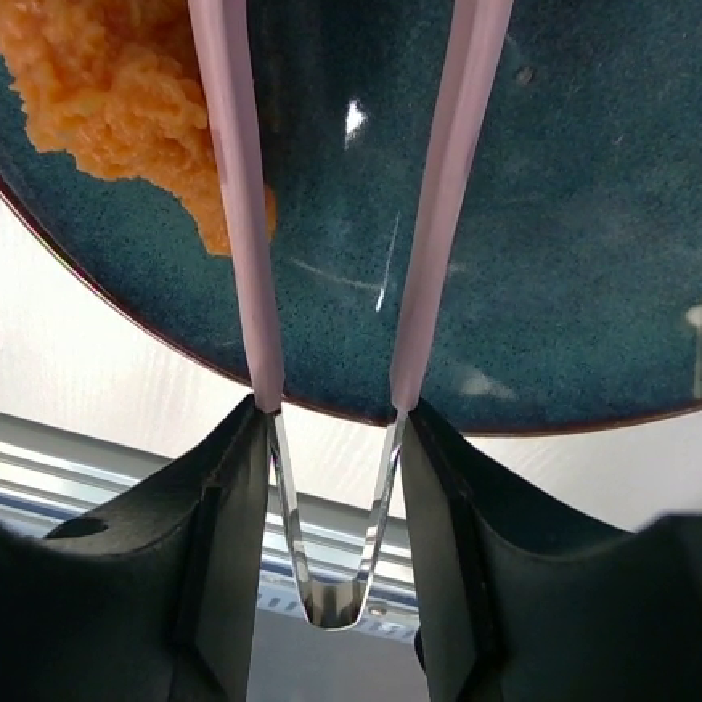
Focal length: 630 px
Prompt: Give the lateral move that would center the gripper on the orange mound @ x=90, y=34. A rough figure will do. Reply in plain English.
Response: For the fingers to line up with the orange mound @ x=90, y=34, the hand should shift 4 cm left.

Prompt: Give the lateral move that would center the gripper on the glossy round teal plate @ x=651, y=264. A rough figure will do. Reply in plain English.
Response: For the fingers to line up with the glossy round teal plate, the hand should shift 8 cm right.

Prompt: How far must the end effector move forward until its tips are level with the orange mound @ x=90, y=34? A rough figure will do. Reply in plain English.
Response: The fingertips would draw level with the orange mound @ x=90, y=34 after a forward move of 1 cm.

